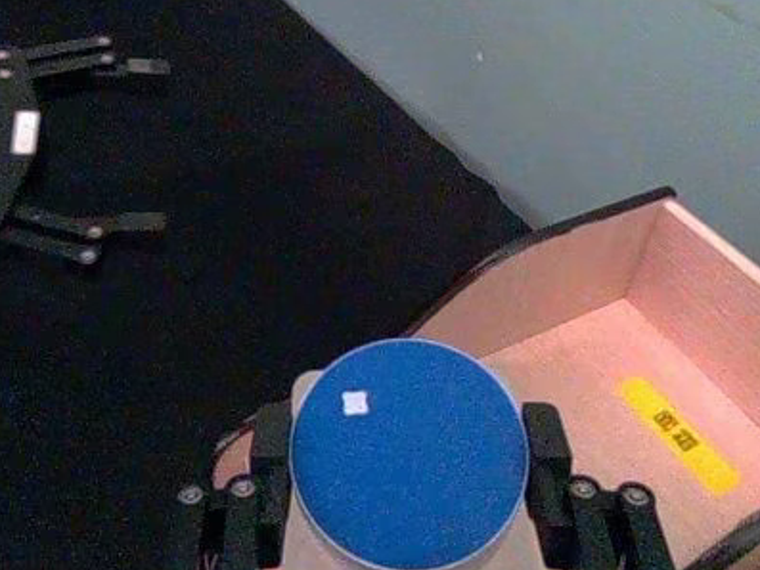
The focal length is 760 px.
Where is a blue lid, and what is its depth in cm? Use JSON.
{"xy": [406, 452], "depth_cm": 14.6}
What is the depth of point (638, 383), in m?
0.28
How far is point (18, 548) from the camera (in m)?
0.30
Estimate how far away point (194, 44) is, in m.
0.64
